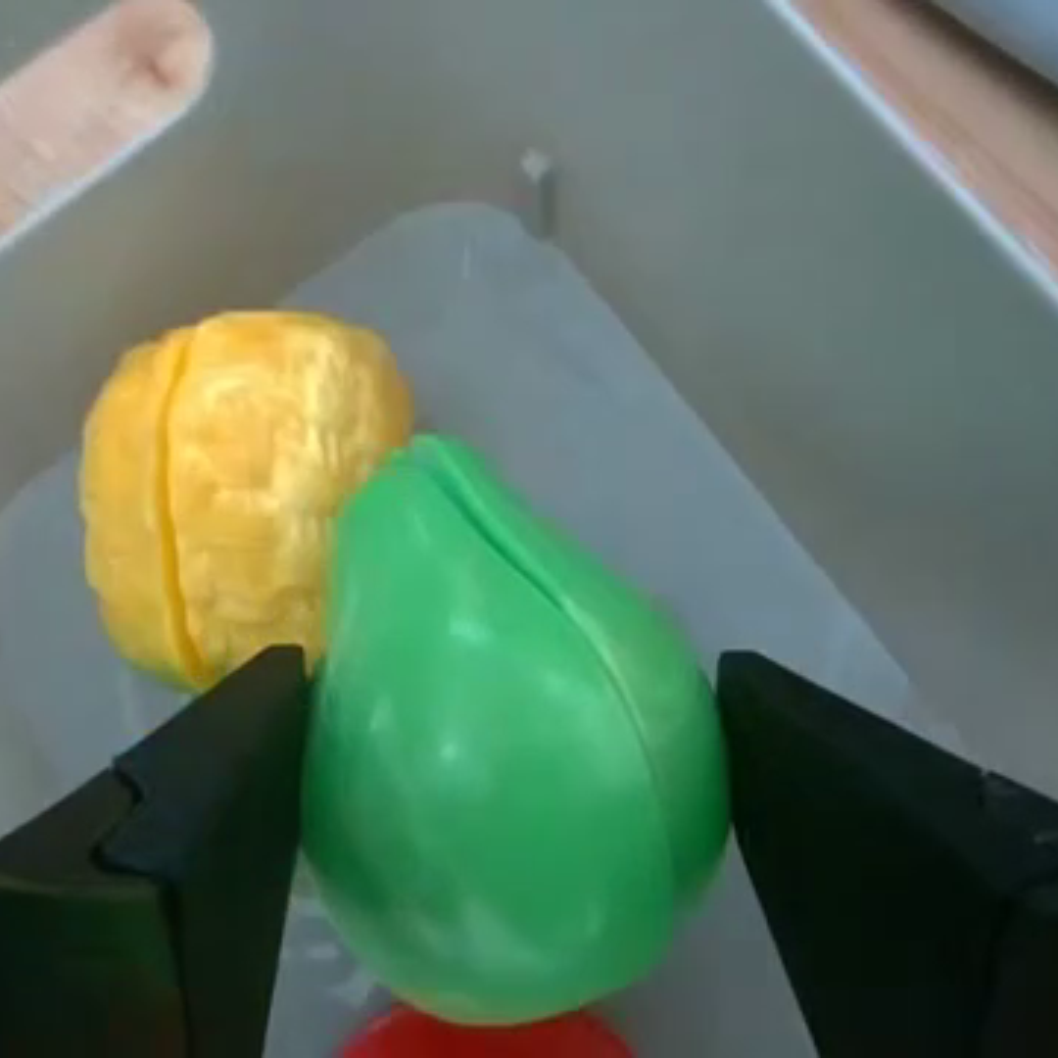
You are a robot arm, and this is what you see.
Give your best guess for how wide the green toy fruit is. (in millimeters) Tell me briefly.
Something like 45 mm.
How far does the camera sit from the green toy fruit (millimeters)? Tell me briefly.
Roughly 89 mm from the viewpoint.
